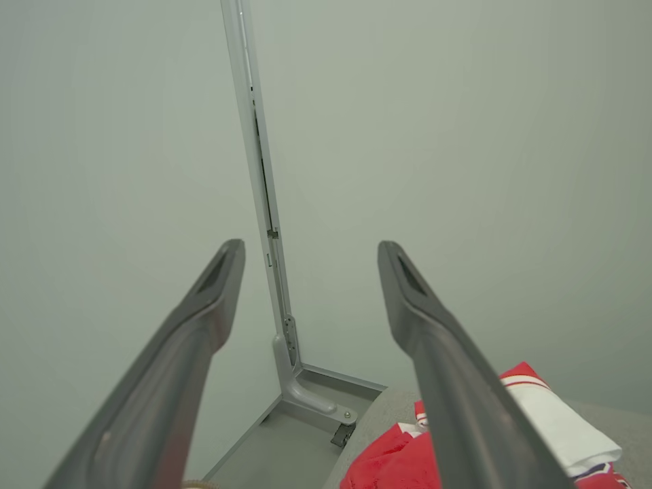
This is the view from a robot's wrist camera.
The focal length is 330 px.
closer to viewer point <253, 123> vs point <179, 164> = point <179, 164>
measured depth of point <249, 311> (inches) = 29.4
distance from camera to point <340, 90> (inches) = 28.4
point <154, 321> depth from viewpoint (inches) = 21.4
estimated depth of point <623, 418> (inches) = 15.3
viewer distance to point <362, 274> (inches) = 32.6
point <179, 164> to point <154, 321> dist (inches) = 11.0
